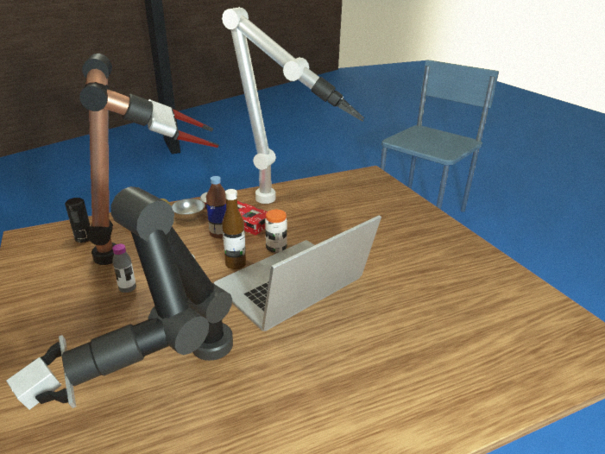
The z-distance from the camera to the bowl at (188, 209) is 1.57 metres.
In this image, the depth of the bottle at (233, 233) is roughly 1.24 metres.
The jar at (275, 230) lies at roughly 1.33 metres from the camera.
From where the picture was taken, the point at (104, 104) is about 1.03 metres away.
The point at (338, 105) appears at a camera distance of 1.33 metres.
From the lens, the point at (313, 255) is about 1.03 metres away.
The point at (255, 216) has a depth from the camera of 1.49 metres.
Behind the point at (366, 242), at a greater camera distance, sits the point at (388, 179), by 0.66 metres.
